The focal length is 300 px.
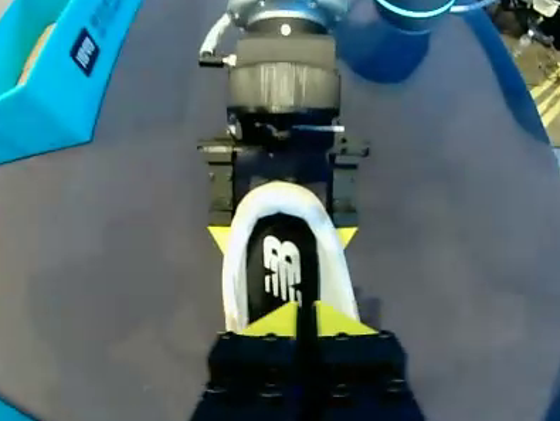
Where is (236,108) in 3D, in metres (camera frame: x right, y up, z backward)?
(-0.024, 0.055, -0.154)

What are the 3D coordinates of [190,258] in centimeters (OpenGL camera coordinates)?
(-9.0, -4.9, -29.1)

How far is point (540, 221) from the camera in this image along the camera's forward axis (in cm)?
26.8

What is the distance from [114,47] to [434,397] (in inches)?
24.51

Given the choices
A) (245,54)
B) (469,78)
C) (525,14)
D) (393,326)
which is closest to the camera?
(245,54)

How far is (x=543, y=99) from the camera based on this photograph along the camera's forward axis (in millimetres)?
1148

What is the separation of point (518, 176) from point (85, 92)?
1.873 feet

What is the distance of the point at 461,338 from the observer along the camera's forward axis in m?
0.247

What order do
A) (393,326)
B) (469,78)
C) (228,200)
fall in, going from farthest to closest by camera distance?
(469,78)
(393,326)
(228,200)

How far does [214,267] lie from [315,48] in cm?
21.6

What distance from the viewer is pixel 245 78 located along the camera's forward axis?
147 mm

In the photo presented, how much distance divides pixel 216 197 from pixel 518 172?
0.352 meters

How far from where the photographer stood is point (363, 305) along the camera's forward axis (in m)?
0.267

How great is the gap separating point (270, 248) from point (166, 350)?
0.520 feet

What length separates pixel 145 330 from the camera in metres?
0.274

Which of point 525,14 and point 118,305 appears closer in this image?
point 118,305

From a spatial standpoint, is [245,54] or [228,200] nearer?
[245,54]

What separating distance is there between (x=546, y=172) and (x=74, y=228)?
61.7 cm

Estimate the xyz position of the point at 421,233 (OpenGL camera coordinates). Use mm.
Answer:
(143, -25, -280)

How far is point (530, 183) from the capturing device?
28.1cm

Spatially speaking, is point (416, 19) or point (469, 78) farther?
point (469, 78)

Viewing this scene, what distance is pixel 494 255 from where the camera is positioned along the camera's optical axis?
0.871ft

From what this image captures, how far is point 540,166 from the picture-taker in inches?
11.20
